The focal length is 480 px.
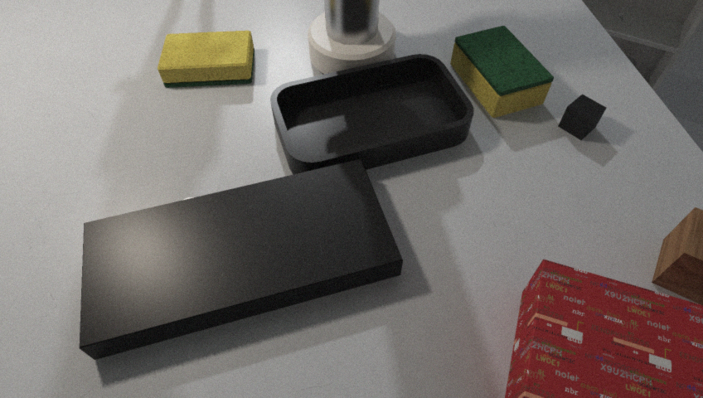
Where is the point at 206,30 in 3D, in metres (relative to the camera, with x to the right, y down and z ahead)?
(-0.181, -0.210, 0.600)

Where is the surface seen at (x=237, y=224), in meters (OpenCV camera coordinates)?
(-0.094, 0.021, 0.396)

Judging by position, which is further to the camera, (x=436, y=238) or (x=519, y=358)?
(x=436, y=238)

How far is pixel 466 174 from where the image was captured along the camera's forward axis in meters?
0.46

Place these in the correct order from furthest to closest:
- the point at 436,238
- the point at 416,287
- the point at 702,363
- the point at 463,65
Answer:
the point at 463,65
the point at 436,238
the point at 416,287
the point at 702,363

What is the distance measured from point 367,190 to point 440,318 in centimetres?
12.2

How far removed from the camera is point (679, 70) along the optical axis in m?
1.94

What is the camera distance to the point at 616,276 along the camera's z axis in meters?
0.40

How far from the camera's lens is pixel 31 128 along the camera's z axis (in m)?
0.50

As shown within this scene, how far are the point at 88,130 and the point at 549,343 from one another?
0.47 meters

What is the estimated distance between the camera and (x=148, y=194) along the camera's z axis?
44.8 cm

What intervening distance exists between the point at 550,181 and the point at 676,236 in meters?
0.11

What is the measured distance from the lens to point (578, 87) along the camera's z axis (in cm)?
53.2

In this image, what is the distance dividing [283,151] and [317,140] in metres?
0.04

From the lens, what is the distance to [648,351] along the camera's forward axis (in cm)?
30.2

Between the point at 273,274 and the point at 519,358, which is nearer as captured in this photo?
the point at 519,358

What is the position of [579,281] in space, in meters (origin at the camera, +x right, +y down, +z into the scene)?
(0.157, 0.057, 0.332)

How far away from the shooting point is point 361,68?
50.9 centimetres

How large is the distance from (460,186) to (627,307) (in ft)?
0.58

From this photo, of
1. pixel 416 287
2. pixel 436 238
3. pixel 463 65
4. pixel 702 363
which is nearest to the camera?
pixel 702 363

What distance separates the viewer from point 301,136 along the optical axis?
487 millimetres

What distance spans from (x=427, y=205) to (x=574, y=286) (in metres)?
0.15

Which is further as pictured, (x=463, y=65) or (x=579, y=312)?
(x=463, y=65)
